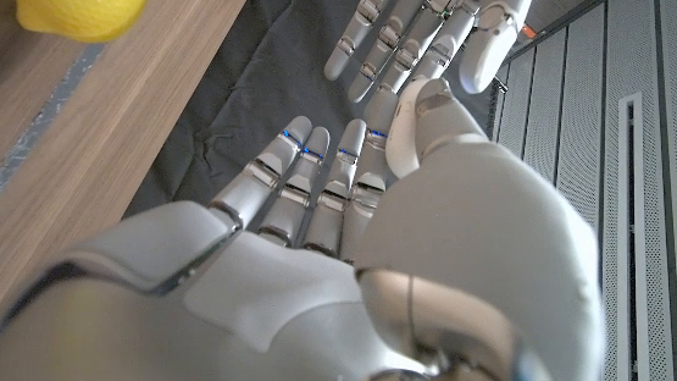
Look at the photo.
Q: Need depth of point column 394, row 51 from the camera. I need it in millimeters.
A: 229 mm
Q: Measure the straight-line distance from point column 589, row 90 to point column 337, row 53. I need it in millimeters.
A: 1860 mm
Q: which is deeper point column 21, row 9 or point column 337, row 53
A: point column 337, row 53
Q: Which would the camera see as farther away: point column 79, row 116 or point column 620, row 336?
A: point column 620, row 336
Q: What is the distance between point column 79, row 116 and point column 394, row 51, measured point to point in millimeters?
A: 286 mm
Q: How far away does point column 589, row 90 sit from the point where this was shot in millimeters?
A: 1445 mm
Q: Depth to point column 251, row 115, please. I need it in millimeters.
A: 564 mm
